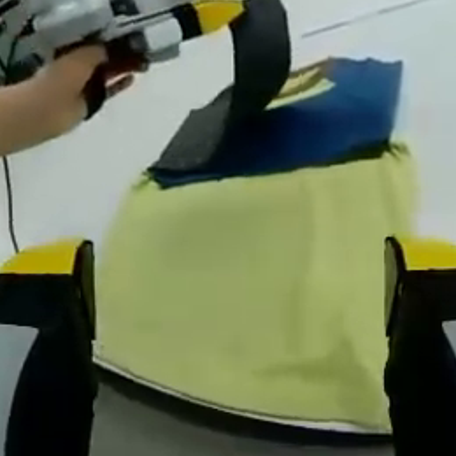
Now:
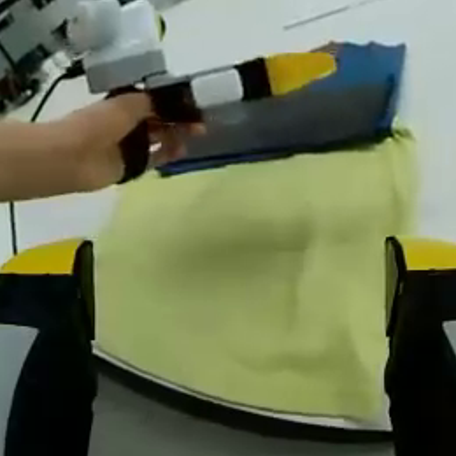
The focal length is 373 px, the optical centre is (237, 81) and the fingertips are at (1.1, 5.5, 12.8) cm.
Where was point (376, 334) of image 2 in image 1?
[376, 337]
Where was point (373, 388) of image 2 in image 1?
[375, 392]
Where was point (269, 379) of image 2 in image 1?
[271, 385]
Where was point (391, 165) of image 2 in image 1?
[389, 179]
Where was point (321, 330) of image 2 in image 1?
[322, 336]
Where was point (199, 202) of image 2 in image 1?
[199, 213]
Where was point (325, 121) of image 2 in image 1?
[322, 137]
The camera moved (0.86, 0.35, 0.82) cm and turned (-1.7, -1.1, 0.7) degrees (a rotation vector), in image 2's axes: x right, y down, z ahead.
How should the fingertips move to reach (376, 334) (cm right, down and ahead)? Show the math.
Same point in image 1: (376, 337)
Lens distortion: too large to triangulate
Depth by eye ≈ 17.2 cm
Right of the camera ≈ 8.2 cm
Down from the camera ≈ 14.9 cm
From the fingertips = (right, down, depth) − fingertips = (8.2, 14.9, 17.2) − (1.1, 5.5, 12.8) = (7.1, 9.4, 4.4) cm
Is that point where the fingertips would close? no
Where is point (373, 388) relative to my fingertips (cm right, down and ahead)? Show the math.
Same point in image 1: (375, 392)
Lens distortion: too large to triangulate
Depth by eye ≈ 14.2 cm
Right of the camera ≈ 7.5 cm
Down from the camera ≈ 16.9 cm
From the fingertips = (right, down, depth) − fingertips = (7.5, 16.9, 14.2) − (1.1, 5.5, 12.8) = (6.4, 11.4, 1.4) cm
Is that point where the fingertips would close? no
